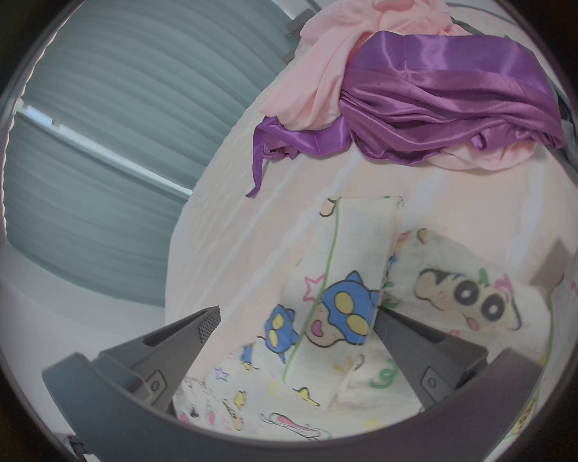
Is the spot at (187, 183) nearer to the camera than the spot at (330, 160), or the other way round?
the spot at (330, 160)
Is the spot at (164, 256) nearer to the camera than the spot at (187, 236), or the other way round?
the spot at (187, 236)
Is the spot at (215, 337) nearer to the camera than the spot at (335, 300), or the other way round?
the spot at (335, 300)
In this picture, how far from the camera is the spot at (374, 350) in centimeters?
about 7.2 centimeters
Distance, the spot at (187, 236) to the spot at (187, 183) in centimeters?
about 83.0 centimeters
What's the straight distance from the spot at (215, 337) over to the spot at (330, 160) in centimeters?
about 29.0 centimeters
